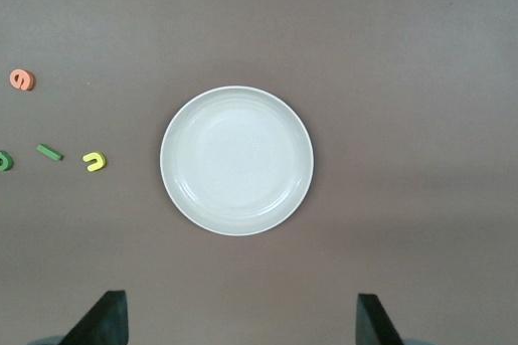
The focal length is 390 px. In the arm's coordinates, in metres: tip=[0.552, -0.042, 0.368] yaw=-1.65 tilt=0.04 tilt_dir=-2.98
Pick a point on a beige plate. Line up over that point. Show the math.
Beige plate: at (236, 160)
Going straight down, the gripper lands at: (257, 162)
Offset right in the image ≈ -0.028 m
Offset up in the image ≈ 0.003 m
Image right, in the arm's axes = (cos(yaw), sin(yaw)) = (cos(-1.65), sin(-1.65)) = (-0.079, -0.997)
Image up, in the arm's axes = (-sin(yaw), cos(yaw)) = (0.997, -0.079)
Move = offset right * image right + offset up * image up = -0.028 * (-0.079, -0.997) + 0.003 * (0.997, -0.079) = (0.005, 0.028) m
New position = tip + move = (0.552, -0.042) + (0.005, 0.028) = (0.557, -0.014) m
Length of the move = sqrt(0.005^2 + 0.028^2) = 0.028 m
Lined up before moving (within 0.02 m)? 0.028 >= 0.02, so no
